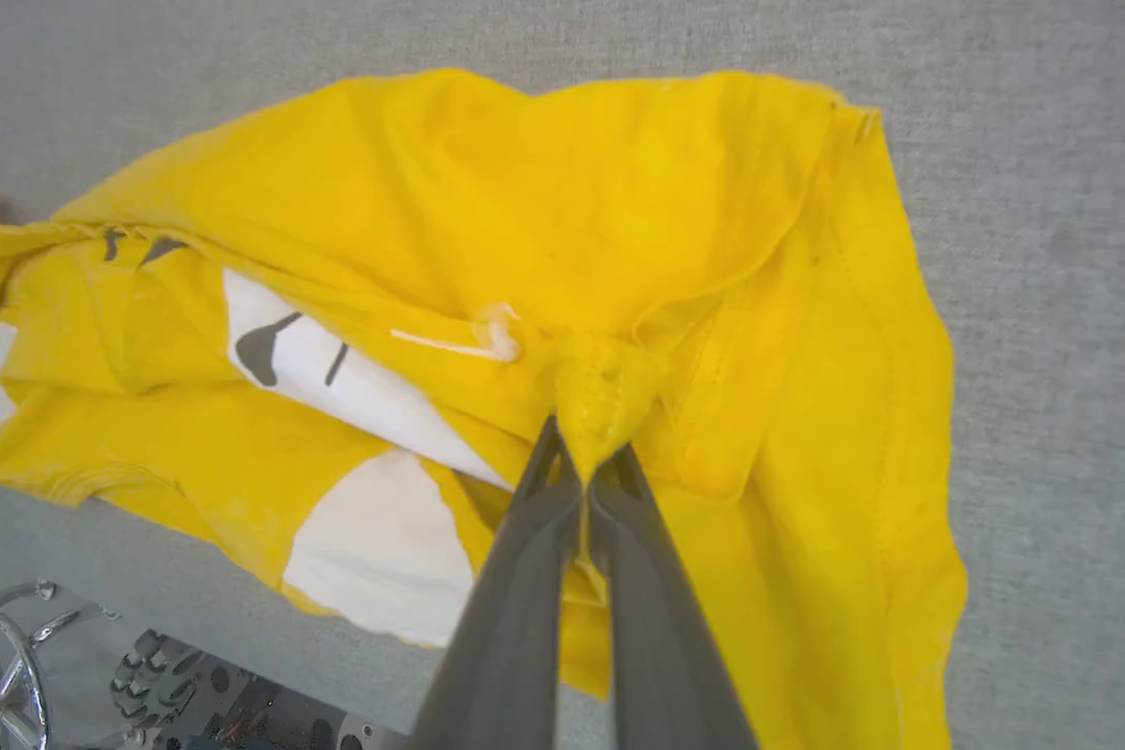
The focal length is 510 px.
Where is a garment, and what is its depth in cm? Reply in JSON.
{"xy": [543, 209], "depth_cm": 12.5}
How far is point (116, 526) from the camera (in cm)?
22.3
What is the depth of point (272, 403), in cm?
16.0
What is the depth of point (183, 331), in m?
0.161
